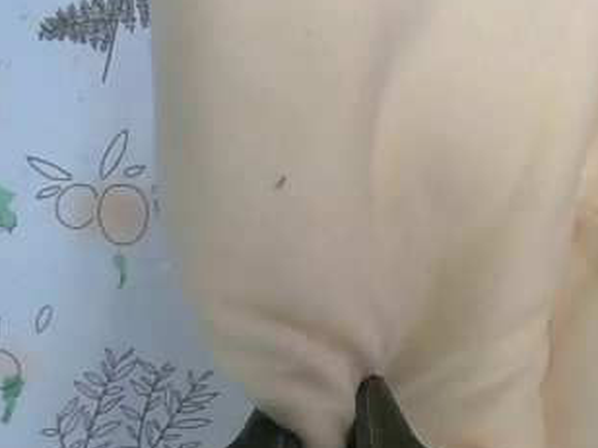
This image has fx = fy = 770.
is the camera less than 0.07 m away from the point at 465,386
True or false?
false
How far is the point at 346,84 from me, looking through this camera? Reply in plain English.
0.132 m from the camera.
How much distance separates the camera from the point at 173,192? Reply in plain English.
Depth: 0.135 m.
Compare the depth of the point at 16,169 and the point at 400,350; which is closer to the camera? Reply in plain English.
The point at 400,350, it seems.
